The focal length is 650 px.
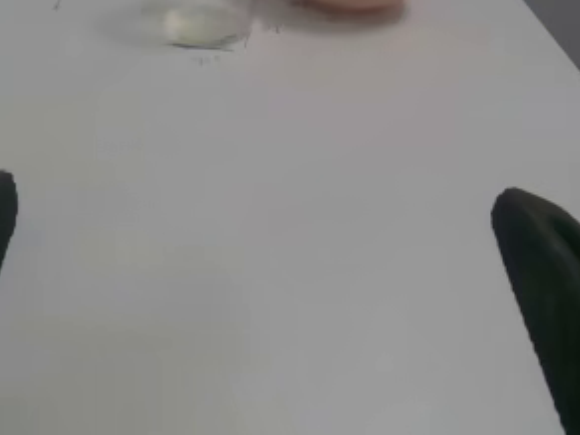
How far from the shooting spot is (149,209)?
0.327 meters

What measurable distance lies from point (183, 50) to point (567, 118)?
10.41 inches

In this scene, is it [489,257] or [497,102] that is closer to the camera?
[489,257]

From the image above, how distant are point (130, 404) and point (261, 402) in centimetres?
5.1

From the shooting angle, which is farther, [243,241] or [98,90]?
[98,90]

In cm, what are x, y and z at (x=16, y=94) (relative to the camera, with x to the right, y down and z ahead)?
(-17.3, -7.8, 39.1)

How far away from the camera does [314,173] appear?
371 mm

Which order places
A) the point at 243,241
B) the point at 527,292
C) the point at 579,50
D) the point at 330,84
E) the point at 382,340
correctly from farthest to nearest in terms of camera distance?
the point at 579,50 > the point at 330,84 > the point at 243,241 > the point at 382,340 > the point at 527,292

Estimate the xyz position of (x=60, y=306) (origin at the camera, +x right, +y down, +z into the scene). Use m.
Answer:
(-0.100, 0.039, 0.270)

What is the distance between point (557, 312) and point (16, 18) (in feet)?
1.547

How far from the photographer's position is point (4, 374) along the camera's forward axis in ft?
0.790

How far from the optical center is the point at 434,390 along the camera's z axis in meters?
0.269

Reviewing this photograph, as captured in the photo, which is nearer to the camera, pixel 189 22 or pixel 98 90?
pixel 98 90

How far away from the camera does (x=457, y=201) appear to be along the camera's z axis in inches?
14.54

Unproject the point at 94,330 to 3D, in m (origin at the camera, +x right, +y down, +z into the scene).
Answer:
(-0.083, 0.048, 0.264)

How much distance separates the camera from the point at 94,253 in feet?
0.976

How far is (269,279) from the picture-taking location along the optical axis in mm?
302

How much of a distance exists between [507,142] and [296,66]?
5.84 inches

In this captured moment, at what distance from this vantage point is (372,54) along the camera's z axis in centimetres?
49.2

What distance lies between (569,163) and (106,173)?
0.904 ft

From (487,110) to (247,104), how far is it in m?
0.161

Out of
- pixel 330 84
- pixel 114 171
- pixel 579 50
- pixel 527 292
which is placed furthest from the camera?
pixel 579 50

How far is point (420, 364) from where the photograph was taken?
0.911 feet
